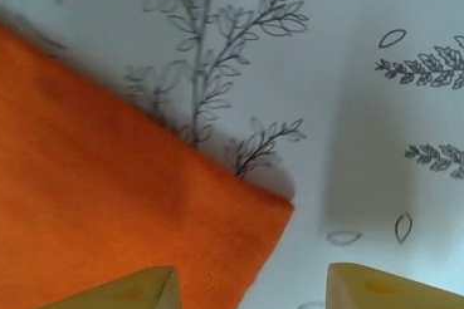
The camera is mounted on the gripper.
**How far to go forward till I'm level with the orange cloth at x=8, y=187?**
approximately 26 mm

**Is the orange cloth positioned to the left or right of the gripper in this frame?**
left

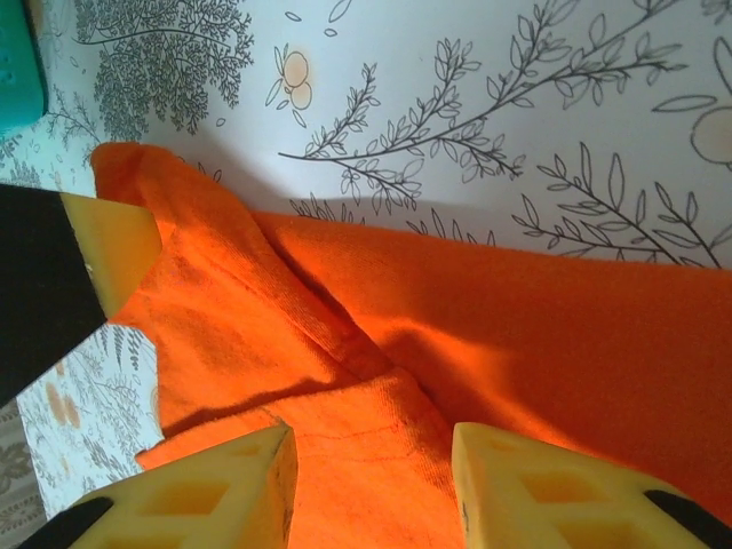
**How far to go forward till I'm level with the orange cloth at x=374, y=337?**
approximately 31 mm

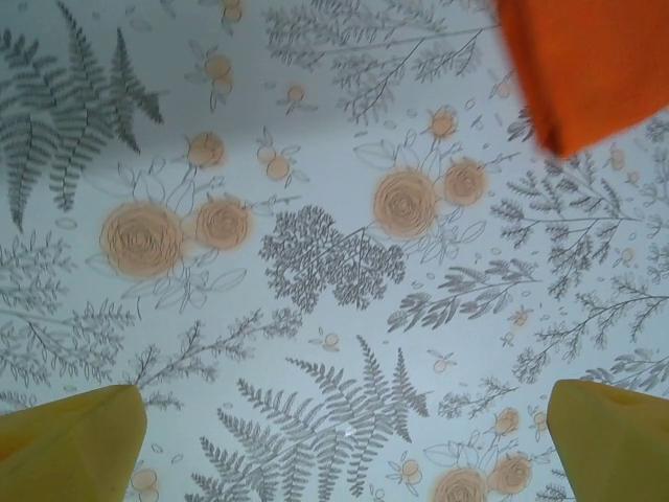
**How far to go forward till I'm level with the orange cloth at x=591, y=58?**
approximately 204 mm

